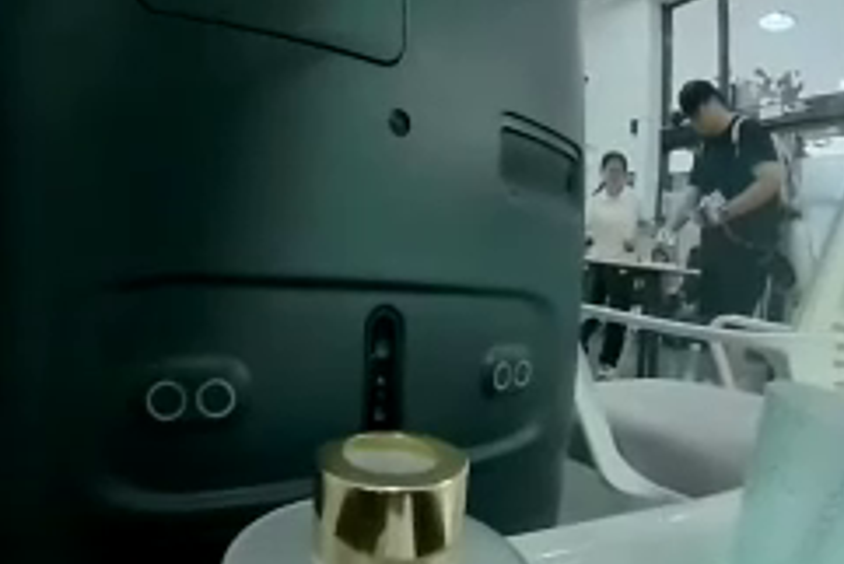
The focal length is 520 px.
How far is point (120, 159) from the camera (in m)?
0.223
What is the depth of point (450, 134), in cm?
31.9
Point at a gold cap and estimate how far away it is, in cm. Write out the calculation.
Position in the image: (393, 495)
Opposite edges: (321, 508), (464, 515)
Apparent span = √((464 − 321)² + (515 − 508)²) = 143 px
Actual span ≈ 2.6 cm
Distance = focal length × actual span / apparent span = 520 × 2.6 / 143 = 9.5 cm
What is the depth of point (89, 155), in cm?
21.6
